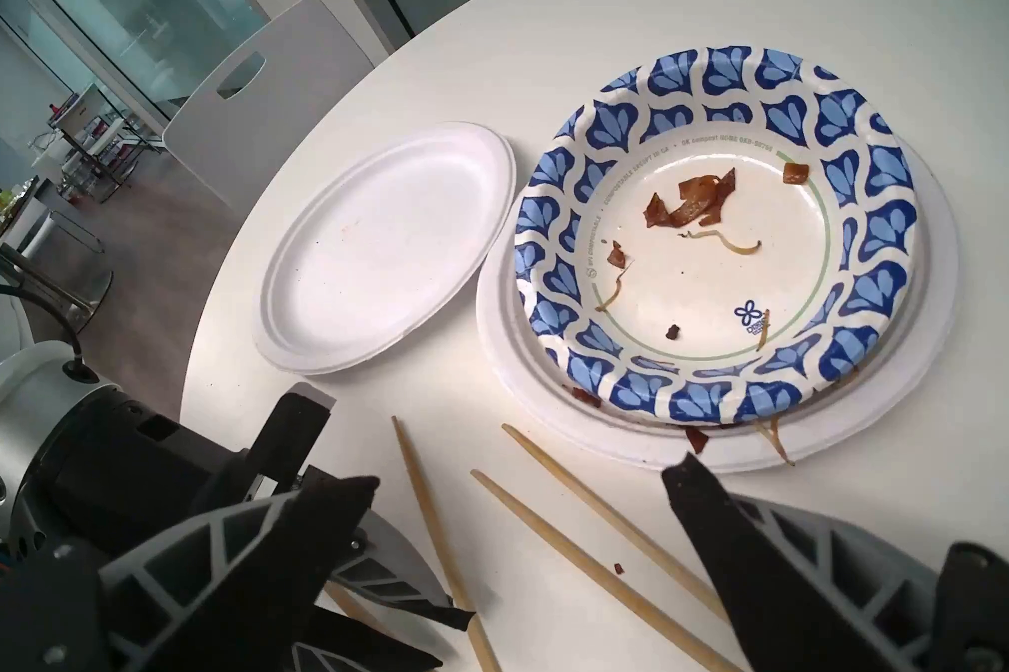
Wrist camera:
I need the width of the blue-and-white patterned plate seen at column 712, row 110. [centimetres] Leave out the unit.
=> 17.7
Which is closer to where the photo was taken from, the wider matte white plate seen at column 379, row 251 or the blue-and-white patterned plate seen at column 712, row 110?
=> blue-and-white patterned plate
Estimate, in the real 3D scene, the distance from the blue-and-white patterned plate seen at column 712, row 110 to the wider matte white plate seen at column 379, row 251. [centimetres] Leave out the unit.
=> 27.2
